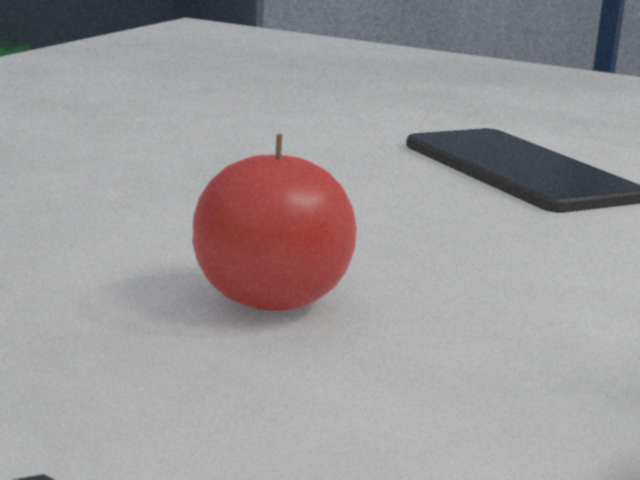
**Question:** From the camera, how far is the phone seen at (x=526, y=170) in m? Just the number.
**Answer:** 0.691

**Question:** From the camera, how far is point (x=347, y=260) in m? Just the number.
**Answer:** 0.470

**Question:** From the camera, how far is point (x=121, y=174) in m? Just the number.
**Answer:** 0.659

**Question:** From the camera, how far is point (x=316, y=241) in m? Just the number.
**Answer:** 0.452

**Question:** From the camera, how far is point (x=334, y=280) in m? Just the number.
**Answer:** 0.468

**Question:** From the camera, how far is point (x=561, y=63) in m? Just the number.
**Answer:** 3.528

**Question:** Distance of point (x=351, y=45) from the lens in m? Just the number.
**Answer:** 1.133

